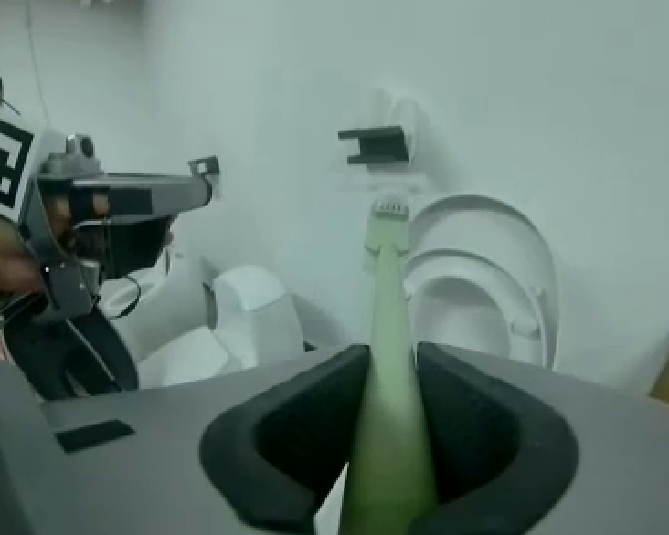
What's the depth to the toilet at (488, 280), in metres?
~0.503 metres
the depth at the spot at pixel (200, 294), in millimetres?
~2043 millimetres
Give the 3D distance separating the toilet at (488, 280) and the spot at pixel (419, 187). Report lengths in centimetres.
~36.2 centimetres
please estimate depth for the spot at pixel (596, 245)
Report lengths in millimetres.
~483 millimetres
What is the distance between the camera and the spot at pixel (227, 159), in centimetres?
~135.5 centimetres
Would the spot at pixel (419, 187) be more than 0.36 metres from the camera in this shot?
yes
